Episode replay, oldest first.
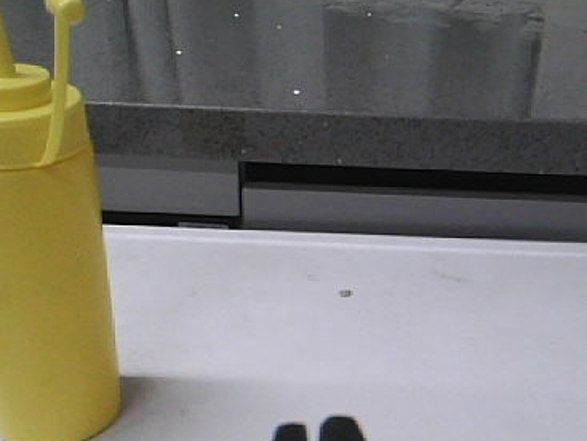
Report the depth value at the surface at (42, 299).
33.8 cm

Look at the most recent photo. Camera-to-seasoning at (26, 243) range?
32.5 cm

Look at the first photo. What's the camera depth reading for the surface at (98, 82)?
62.0 cm

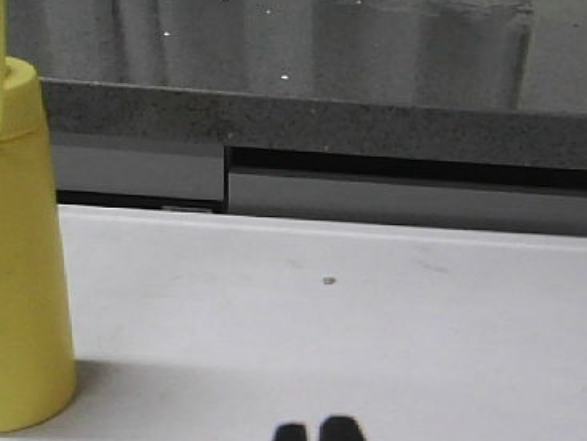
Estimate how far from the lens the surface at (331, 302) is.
48.8 cm

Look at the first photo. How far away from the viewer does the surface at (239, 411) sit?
40.2 cm

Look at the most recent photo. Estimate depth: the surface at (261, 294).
49.5 cm

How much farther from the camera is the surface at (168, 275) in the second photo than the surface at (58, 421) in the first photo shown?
14.5 cm

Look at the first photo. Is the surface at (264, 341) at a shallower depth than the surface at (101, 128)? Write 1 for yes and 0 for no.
1

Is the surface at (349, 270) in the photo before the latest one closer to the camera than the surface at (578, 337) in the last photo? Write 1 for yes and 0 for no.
0

